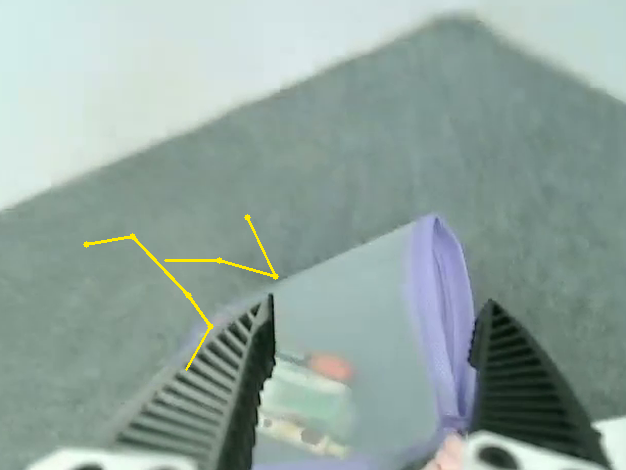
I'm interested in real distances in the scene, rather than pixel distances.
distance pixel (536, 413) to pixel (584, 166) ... 48.3 cm.
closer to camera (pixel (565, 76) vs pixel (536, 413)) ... Pixel (536, 413).
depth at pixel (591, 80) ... 58.0 cm.
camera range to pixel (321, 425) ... 31.5 cm.
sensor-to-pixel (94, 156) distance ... 46.5 cm.
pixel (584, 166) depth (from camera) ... 49.0 cm.
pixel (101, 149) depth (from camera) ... 46.6 cm.
